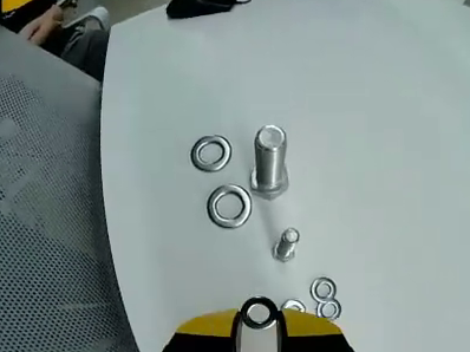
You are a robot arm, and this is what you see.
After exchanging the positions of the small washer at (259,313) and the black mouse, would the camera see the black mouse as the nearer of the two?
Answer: Yes.
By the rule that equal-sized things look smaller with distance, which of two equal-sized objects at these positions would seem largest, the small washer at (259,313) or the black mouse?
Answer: The small washer.
